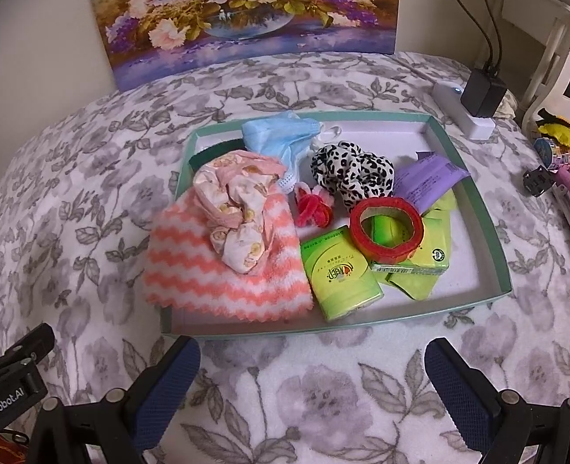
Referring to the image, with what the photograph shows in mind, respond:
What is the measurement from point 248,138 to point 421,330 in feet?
0.691

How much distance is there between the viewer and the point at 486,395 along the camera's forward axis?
0.053 m

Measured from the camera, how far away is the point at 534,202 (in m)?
0.235

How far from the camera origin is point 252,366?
0.186 m

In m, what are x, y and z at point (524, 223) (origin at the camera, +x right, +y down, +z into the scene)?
(0.275, -0.018, 0.222)

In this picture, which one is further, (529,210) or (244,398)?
(529,210)

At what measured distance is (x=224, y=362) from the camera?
0.622 ft

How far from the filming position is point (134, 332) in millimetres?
207

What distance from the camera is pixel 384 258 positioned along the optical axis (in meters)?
0.179

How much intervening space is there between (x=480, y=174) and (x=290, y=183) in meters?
0.232

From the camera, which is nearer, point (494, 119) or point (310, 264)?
point (310, 264)

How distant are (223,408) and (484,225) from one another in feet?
0.914

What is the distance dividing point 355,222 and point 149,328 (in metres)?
0.196

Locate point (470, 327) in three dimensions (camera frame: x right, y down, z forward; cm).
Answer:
(15.6, 7.8, 17.9)

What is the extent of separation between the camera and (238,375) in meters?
0.183

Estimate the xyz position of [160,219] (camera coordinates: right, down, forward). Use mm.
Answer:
(-92, -10, 184)

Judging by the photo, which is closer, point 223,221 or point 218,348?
point 223,221

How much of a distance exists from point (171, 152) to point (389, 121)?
0.890 feet

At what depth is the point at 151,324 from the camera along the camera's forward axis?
210 mm

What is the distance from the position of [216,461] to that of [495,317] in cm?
26.8

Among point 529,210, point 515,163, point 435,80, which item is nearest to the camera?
point 529,210

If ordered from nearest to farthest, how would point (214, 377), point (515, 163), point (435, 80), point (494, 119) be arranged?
point (214, 377) < point (515, 163) < point (494, 119) < point (435, 80)

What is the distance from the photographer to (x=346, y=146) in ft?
0.740
